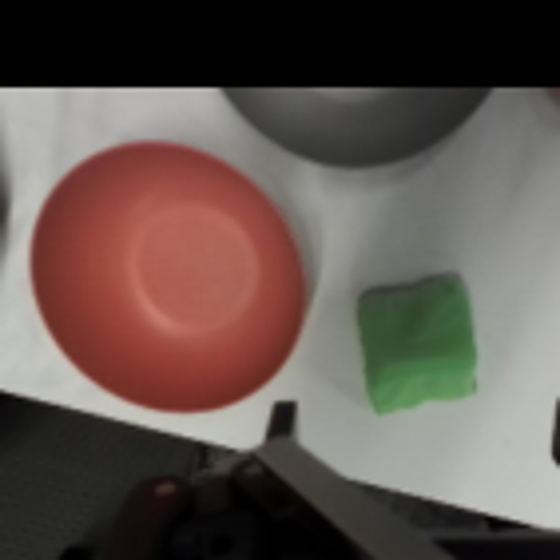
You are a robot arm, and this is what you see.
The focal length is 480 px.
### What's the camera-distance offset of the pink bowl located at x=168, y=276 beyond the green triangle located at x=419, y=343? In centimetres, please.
Roughly 6.0 centimetres.

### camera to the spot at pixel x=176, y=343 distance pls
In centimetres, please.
Roughly 37.9 centimetres.

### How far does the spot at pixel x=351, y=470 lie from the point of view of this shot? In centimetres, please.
Roughly 39.2 centimetres.

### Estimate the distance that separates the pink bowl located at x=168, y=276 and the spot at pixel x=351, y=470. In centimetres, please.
Roughly 22.0 centimetres.

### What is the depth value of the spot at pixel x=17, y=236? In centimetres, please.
Roughly 38.6 centimetres.

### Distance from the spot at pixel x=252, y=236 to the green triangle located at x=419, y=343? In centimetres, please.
Roughly 14.2 centimetres.

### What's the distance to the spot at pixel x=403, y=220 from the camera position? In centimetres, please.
Roughly 34.4 centimetres.

